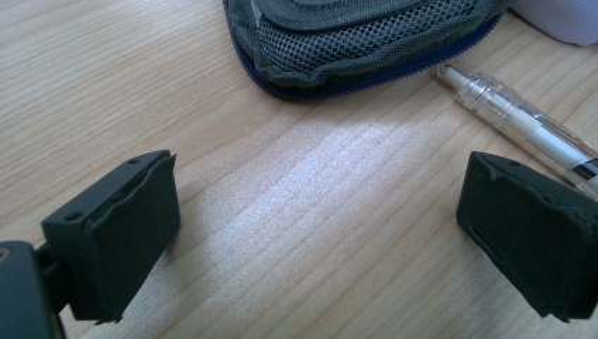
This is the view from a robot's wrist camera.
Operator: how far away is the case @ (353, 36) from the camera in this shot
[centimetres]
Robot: 10.4
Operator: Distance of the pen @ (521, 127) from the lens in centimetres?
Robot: 10.4
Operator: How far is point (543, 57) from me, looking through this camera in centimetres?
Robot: 12.6
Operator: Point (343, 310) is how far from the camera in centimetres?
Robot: 8.7
